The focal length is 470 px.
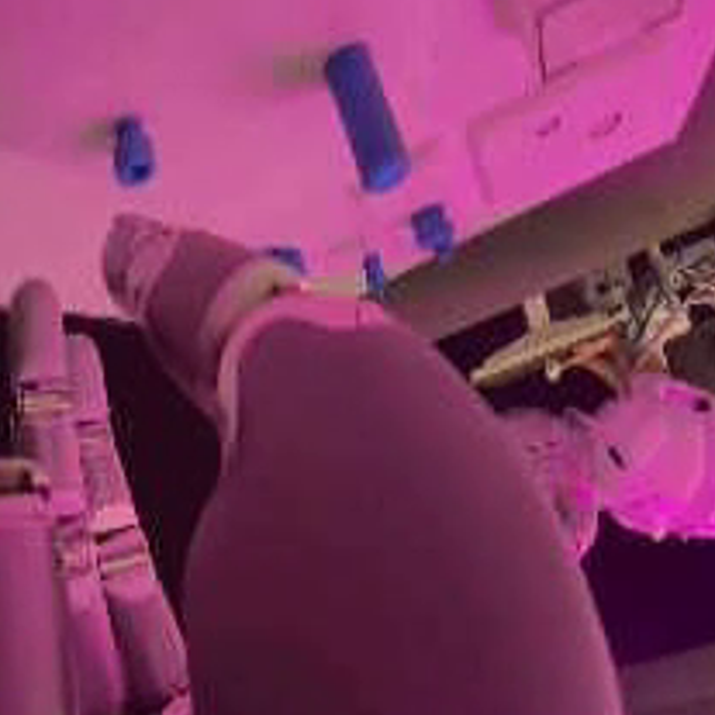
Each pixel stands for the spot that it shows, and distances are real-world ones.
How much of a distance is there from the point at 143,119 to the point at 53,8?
0.052 metres

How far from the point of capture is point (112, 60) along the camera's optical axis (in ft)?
0.380

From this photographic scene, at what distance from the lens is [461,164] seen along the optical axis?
0.854ft

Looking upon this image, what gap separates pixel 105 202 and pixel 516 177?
24.6 cm

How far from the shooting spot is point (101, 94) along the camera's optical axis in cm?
12.4

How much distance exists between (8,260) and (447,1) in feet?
0.650

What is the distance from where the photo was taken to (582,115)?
0.245 metres

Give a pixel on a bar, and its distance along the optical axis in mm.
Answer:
(367, 115), 139 mm

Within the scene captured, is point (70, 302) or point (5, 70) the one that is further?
point (70, 302)

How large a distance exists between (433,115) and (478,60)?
32 mm

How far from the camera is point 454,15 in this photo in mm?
162

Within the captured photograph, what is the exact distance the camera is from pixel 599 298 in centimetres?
161.2

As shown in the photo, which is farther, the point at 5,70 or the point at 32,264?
the point at 32,264

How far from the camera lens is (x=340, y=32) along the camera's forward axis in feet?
0.494

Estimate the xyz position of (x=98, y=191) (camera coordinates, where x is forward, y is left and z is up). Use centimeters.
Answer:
(16.2, 9.9, 5.7)

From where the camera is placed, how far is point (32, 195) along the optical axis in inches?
5.60

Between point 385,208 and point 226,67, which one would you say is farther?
point 385,208

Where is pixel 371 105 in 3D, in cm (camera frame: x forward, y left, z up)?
(14.0, -0.7, 6.2)
